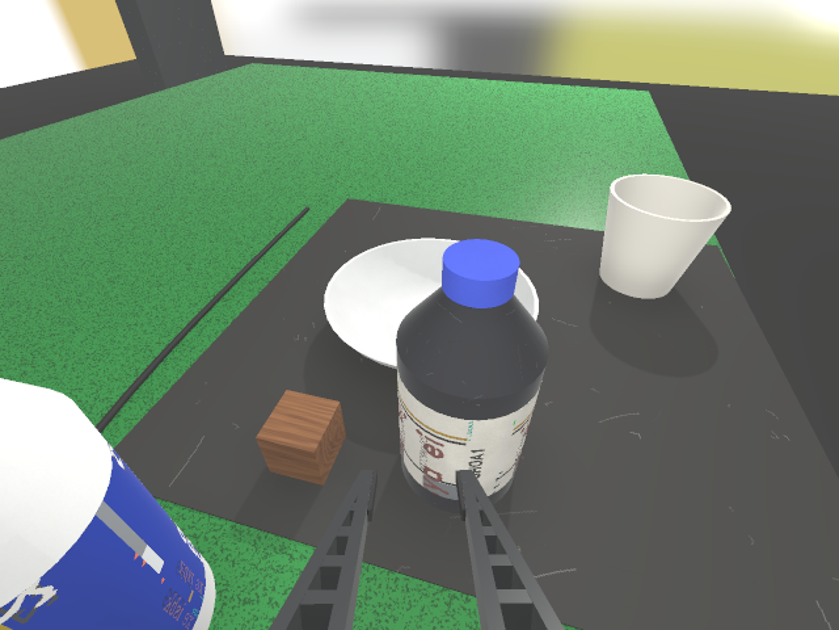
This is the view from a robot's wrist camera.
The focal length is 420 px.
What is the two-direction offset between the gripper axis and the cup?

0.188 meters to the right, then 0.064 meters up

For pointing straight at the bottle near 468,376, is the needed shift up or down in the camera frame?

up

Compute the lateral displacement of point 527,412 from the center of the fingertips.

0.050 meters to the right

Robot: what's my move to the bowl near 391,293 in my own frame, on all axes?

0.022 meters to the left, then 0.016 meters up, then 0.239 meters forward

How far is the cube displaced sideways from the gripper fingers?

0.061 meters to the left

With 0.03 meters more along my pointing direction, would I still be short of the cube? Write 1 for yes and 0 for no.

1

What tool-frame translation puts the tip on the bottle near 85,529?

0.095 meters to the left, then 0.002 meters down, then 0.022 meters back

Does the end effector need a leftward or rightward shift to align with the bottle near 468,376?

right

